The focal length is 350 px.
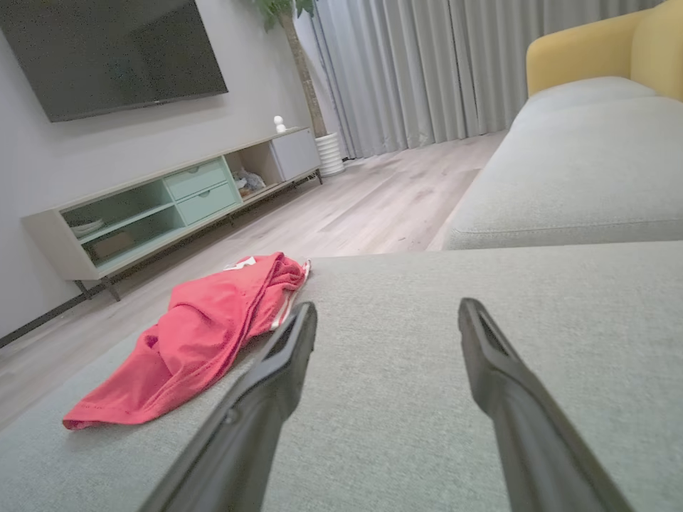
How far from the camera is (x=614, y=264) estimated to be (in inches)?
11.49

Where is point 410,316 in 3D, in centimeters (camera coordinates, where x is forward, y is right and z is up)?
(30.9, 6.2, -5.4)

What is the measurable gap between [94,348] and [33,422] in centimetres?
128.9

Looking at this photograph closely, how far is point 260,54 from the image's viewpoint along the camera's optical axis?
320.7 centimetres

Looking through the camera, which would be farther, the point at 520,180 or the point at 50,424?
the point at 520,180

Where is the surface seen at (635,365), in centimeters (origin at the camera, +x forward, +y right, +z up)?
(18.6, 17.7, -6.6)

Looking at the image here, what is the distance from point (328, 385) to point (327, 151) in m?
3.35

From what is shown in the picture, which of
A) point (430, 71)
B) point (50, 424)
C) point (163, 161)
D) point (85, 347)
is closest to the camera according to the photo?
point (50, 424)

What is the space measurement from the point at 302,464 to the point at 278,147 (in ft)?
9.28

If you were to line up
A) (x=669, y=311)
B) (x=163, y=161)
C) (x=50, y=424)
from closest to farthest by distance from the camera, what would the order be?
(x=669, y=311) < (x=50, y=424) < (x=163, y=161)

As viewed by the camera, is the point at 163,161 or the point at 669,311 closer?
the point at 669,311

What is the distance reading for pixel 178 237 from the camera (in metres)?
2.15

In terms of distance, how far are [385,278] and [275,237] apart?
5.812ft

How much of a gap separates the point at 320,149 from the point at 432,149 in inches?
41.77

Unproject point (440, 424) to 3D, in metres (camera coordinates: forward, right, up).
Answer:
(0.198, 0.059, -0.101)

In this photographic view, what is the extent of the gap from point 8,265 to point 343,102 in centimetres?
321.1

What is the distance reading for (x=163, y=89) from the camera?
7.957 ft

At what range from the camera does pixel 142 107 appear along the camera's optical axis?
7.699 ft

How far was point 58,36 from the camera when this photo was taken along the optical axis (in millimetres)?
1971

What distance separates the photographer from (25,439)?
14.00 inches

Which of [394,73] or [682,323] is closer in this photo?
[682,323]

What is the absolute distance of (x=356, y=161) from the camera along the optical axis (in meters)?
3.90

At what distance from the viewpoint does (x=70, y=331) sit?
172.4 cm
